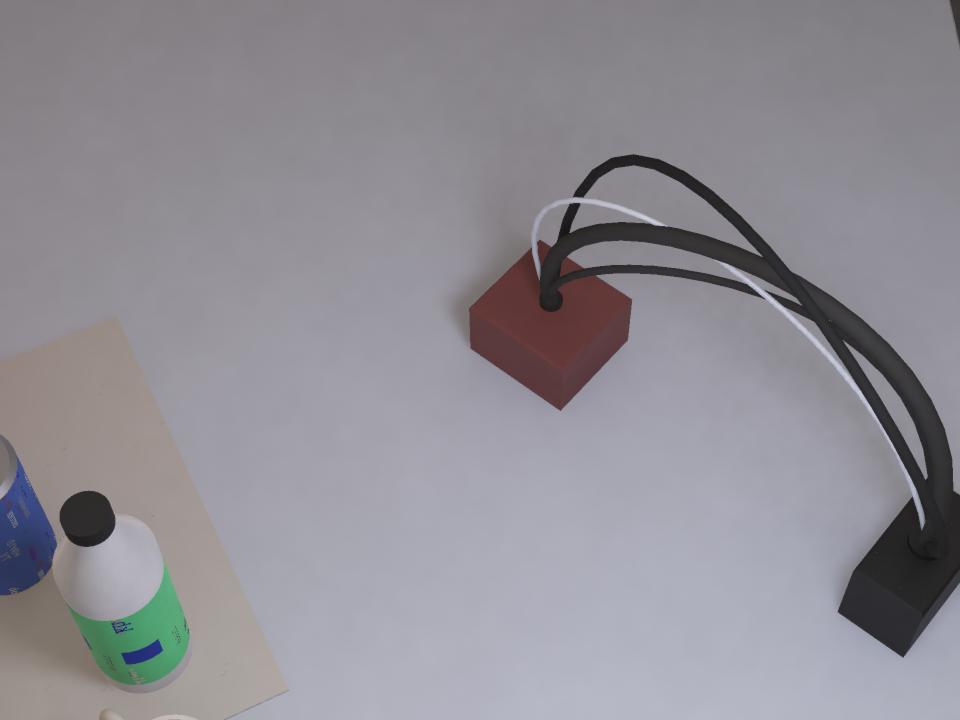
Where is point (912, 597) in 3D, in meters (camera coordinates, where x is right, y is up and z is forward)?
(0.277, -0.152, 1.076)

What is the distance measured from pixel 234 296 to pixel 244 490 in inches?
6.76

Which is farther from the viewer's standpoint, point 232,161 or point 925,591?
point 232,161

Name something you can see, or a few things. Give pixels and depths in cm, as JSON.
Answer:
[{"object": "bottle", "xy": [121, 595], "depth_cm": 100.3}]

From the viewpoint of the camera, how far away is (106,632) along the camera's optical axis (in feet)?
3.392

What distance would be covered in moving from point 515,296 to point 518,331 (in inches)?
1.22

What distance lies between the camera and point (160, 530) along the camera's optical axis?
1.182 meters

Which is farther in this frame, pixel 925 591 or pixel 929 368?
pixel 929 368

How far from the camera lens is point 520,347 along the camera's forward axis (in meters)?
1.207

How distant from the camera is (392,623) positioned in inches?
45.01

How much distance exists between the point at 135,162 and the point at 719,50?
0.499 m

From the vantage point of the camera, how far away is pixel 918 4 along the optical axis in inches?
57.37

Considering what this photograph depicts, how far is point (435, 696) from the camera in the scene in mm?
1114

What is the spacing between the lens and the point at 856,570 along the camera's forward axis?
3.570ft

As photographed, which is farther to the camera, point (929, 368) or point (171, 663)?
point (929, 368)

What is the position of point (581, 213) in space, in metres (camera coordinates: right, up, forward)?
(0.081, 0.116, 1.336)

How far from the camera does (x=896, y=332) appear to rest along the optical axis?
1.269 m

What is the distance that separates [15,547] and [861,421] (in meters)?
0.601
